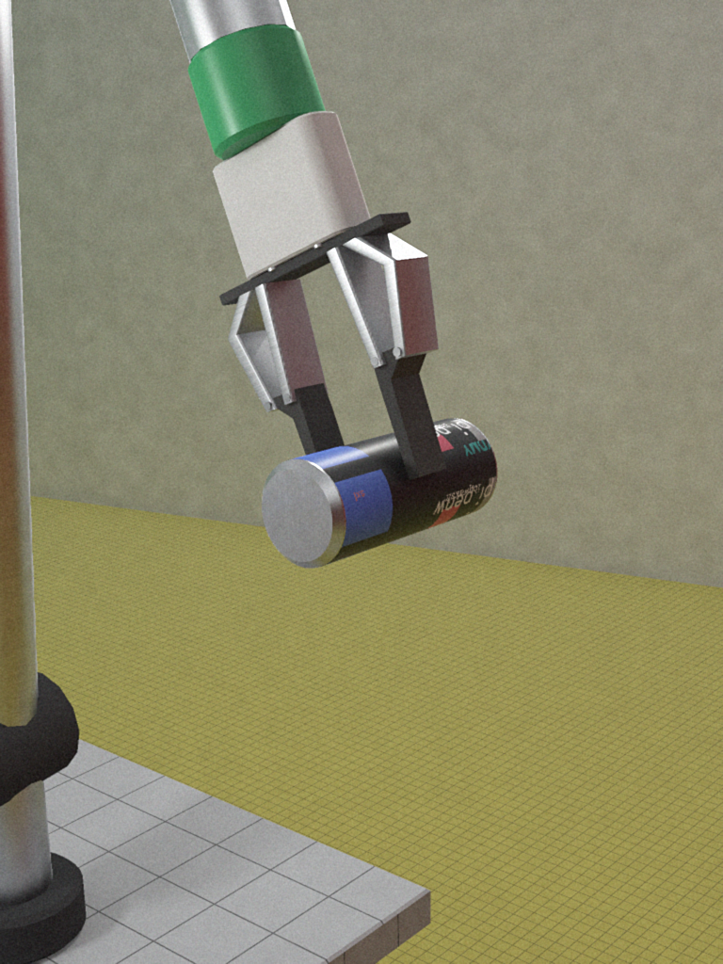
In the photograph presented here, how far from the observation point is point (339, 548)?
0.674m

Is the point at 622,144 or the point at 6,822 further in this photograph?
the point at 622,144

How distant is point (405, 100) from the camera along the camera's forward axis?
4.082 m

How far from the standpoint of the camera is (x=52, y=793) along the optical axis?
116.5 centimetres

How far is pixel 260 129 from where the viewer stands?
0.708 metres

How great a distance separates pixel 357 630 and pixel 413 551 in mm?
654

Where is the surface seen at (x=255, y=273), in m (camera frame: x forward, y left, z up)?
(0.742, 0.055, 0.107)

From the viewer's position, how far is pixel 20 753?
35.93 inches

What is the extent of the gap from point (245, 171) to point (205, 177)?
12.480 ft

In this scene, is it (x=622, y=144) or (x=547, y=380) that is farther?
(x=547, y=380)

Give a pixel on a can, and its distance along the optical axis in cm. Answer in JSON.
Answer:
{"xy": [373, 494], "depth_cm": 68.5}

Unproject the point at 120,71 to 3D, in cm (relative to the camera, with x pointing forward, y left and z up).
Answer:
(446.5, 74.6, 127.4)

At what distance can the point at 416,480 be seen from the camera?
0.710 m

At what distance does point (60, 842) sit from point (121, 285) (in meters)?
3.737

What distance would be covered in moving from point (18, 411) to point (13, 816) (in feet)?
0.878

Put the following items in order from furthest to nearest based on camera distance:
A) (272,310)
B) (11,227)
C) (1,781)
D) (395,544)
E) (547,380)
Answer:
(395,544) → (547,380) → (1,781) → (11,227) → (272,310)

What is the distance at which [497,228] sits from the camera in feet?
13.322

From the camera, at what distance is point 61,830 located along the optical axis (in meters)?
1.107
